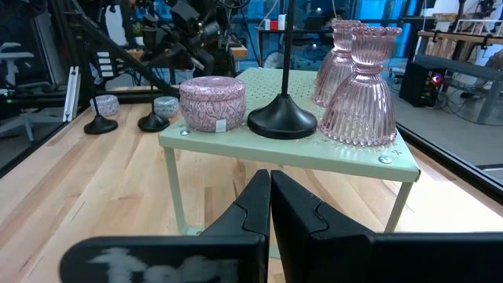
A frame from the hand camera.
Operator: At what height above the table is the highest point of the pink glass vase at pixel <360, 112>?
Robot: ~224 millimeters
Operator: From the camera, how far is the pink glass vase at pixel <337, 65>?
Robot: ~301 millimeters
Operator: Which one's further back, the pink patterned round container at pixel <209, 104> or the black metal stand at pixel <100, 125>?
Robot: the black metal stand
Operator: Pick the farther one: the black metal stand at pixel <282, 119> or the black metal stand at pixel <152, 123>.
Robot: the black metal stand at pixel <152, 123>
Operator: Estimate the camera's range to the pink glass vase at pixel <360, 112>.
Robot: ~215 millimeters
